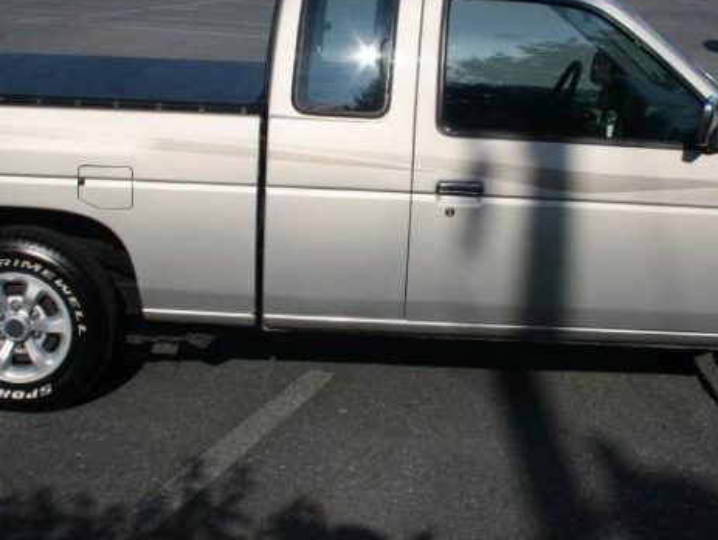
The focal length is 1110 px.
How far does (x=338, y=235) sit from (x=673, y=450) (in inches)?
64.8

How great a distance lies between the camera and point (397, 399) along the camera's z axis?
5035mm

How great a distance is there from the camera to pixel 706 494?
4.24m

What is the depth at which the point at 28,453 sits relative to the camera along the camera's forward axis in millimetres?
4469

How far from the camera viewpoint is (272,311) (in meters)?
4.71

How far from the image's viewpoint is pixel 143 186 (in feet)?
14.9

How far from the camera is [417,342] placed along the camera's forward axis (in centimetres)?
577

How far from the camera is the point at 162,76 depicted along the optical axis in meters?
5.17

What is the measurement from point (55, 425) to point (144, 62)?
194cm

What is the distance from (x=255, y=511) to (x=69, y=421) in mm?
1167

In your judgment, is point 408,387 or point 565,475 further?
point 408,387

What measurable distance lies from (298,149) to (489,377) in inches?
61.6

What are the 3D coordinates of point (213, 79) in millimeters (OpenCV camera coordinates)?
(-672, -878, 5114)

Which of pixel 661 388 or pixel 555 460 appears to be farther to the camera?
pixel 661 388

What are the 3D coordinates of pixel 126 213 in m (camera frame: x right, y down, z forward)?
(-0.95, -0.23, 4.58)

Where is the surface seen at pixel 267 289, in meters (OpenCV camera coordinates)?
(-0.38, 0.08, 4.66)

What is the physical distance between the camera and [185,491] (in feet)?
13.7

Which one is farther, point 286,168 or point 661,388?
point 661,388

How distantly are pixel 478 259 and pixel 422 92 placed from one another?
72 centimetres

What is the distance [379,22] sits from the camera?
457cm

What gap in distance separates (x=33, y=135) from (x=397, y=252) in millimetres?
1562
